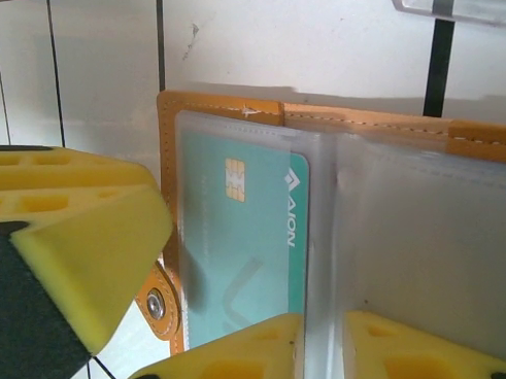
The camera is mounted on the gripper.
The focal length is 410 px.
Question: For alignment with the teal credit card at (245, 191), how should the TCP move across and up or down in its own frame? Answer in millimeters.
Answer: It's 21 mm to the left and 22 mm up in the gripper's frame.

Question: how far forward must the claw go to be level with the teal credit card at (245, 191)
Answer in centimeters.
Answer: 2.9 cm ahead.

